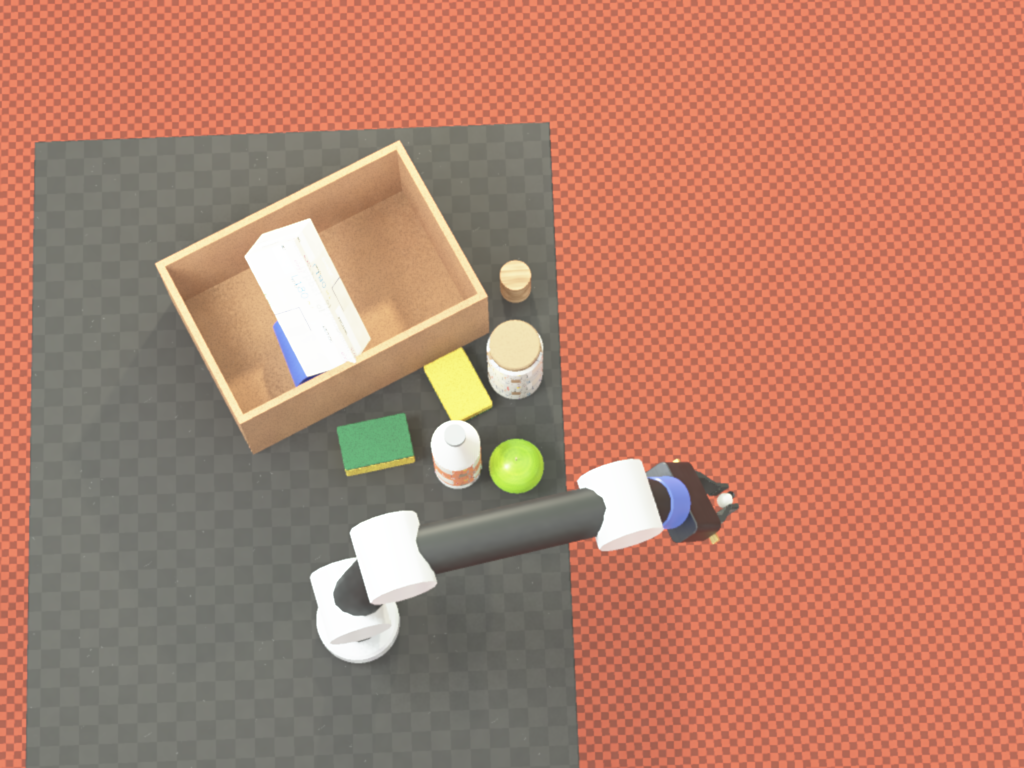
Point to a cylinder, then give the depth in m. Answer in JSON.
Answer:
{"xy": [515, 281], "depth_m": 3.501}

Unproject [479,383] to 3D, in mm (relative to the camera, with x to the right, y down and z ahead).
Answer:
(-46, -1, 3497)

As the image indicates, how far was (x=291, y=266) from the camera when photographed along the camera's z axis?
3.305 metres

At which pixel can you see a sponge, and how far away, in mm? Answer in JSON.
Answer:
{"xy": [458, 386], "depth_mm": 3495}

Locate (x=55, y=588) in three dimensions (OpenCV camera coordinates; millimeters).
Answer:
(-638, 286, 3445)

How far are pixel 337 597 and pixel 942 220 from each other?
173.5 centimetres

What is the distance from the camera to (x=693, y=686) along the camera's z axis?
427.3 cm

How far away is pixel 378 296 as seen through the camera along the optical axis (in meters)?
3.556

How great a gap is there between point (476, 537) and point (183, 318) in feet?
1.960

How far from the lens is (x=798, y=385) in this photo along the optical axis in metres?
4.419

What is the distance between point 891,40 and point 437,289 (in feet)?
4.644

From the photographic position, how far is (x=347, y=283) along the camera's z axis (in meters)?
3.561

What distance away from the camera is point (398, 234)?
11.749 feet

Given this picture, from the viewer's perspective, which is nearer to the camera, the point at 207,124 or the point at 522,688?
the point at 522,688

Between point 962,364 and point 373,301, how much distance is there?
1338 millimetres

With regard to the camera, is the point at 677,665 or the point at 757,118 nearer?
the point at 677,665

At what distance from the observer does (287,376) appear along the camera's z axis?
11.561 feet

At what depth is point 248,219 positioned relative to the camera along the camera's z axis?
341.2 centimetres

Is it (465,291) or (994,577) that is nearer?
(465,291)
